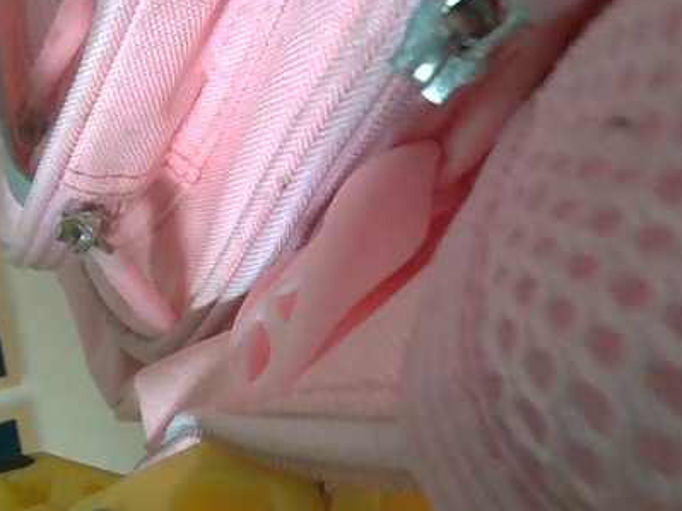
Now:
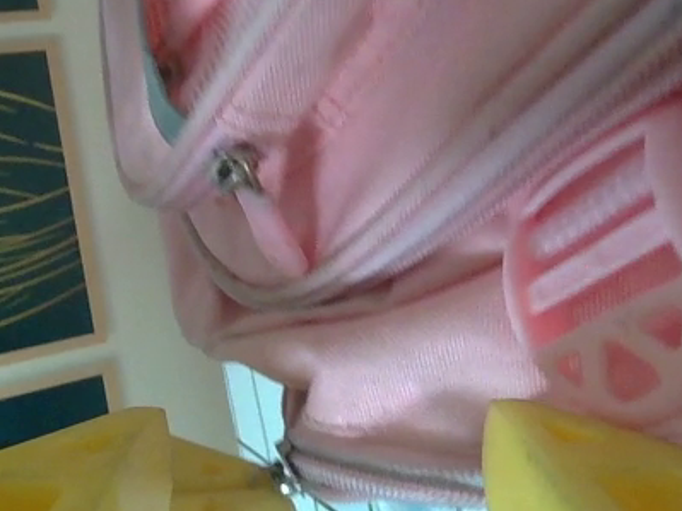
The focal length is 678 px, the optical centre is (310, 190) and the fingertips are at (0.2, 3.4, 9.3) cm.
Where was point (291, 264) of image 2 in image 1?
[156, 318]
